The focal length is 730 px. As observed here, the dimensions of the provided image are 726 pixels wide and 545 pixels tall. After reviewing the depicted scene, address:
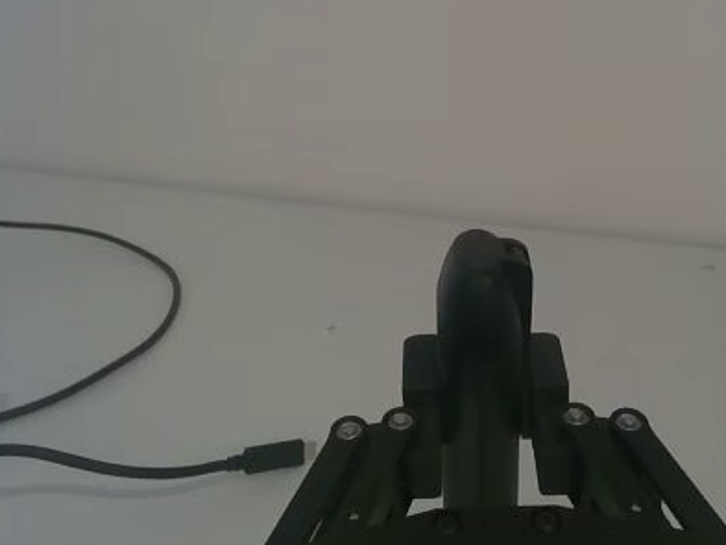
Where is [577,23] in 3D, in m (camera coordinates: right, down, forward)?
(0.138, -0.161, 0.444)

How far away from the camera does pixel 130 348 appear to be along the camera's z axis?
1.390 ft

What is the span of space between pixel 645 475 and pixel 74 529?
271 mm

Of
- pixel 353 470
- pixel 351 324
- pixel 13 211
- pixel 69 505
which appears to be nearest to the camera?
pixel 353 470

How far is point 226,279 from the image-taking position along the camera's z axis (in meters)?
0.47

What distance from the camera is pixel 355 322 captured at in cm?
43.1

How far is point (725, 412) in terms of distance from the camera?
0.36 metres

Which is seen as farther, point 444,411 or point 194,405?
point 194,405

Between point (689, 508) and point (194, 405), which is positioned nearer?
point (689, 508)

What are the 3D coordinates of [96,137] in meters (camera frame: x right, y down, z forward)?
(-0.208, -0.108, 0.594)

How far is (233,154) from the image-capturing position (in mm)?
570

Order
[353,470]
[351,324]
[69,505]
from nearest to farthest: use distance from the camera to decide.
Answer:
[353,470] < [69,505] < [351,324]

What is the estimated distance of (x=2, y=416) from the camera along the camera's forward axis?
38.1cm

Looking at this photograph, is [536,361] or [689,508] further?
[536,361]

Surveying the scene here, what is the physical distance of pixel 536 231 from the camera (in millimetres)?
507

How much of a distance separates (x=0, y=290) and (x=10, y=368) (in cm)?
7.8

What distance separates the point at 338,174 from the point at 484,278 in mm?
412

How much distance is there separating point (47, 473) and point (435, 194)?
0.31m

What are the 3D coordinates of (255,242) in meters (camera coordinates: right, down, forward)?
(-0.071, -0.021, 0.504)

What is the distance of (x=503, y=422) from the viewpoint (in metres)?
0.16

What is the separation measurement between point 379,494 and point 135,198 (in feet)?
1.54

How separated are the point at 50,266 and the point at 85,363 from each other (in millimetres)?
105

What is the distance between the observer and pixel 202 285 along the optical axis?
46.9cm
